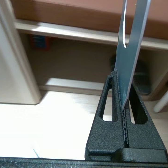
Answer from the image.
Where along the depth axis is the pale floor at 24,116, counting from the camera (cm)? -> About 83.7 cm.
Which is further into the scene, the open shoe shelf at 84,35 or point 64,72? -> I think point 64,72.
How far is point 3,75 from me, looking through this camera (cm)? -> The depth is 67.9 cm.
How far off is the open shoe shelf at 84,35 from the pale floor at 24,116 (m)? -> Estimated: 0.537 m.
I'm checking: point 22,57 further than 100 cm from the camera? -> no
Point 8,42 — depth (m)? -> Roughly 0.536 m.
